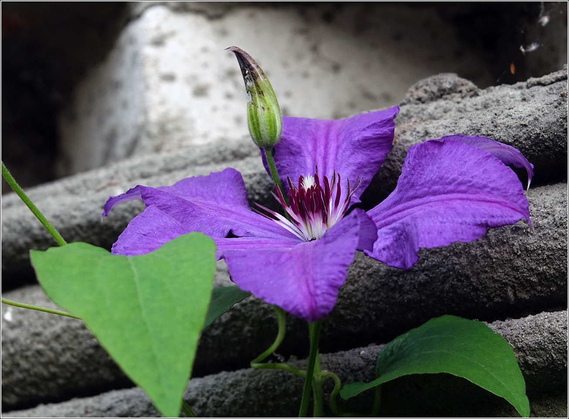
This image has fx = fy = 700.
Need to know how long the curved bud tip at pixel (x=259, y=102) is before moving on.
31 millimeters
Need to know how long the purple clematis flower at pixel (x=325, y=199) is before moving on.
118 millimeters
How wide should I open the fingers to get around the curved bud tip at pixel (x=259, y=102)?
9 millimeters
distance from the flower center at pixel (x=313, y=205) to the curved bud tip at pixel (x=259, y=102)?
34 millimeters
